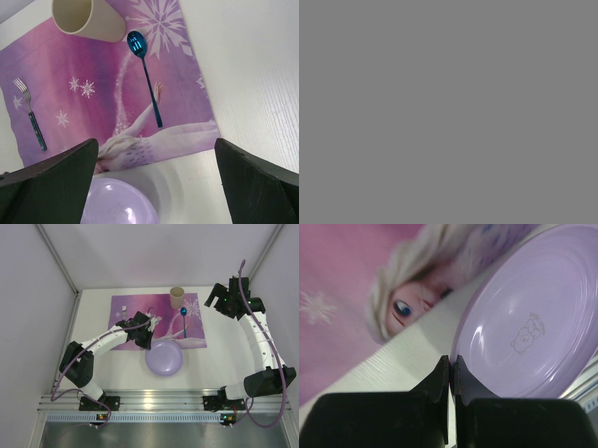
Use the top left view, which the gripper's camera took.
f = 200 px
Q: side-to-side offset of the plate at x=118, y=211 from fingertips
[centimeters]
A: From here, 9.7 cm to the left.
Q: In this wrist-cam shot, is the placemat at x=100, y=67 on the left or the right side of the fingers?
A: Left, I think.
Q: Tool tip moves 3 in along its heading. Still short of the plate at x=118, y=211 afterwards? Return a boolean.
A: false
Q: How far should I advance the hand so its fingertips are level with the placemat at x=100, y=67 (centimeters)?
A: Looks like 29.6 cm.
